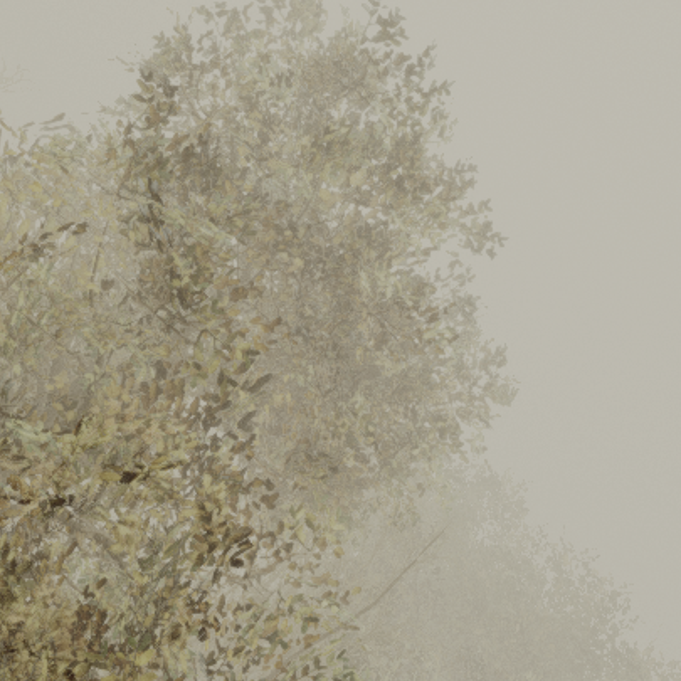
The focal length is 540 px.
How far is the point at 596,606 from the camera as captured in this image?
14.4 m

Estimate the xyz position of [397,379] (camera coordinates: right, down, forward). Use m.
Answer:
(0.90, 0.58, 8.30)

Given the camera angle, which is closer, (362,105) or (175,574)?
(175,574)

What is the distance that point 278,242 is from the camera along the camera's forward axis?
599 centimetres

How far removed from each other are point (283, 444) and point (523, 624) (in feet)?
37.4

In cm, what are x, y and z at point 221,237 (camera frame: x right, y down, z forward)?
(-97, -85, 445)

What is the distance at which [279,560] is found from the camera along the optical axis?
5270 millimetres

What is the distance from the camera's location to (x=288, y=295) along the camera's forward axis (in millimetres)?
6589

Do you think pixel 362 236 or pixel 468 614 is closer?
pixel 362 236

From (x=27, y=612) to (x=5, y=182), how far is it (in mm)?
3813

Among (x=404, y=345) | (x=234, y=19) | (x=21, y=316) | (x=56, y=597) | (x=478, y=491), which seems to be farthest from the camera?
(x=478, y=491)

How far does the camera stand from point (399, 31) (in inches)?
190

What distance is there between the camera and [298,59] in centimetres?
680

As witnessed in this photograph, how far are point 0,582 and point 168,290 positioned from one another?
88.8 inches

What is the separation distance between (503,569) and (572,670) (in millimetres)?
3006

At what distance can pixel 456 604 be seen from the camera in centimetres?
1558

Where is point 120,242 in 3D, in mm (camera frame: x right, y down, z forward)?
(-1776, -799, 4435)

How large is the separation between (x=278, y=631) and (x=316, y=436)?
197cm

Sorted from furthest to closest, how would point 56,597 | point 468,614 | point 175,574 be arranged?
point 468,614 → point 175,574 → point 56,597

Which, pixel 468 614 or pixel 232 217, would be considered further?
pixel 468 614

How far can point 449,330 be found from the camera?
5560mm

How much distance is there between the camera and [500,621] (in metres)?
14.6

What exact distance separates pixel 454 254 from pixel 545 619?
12137mm
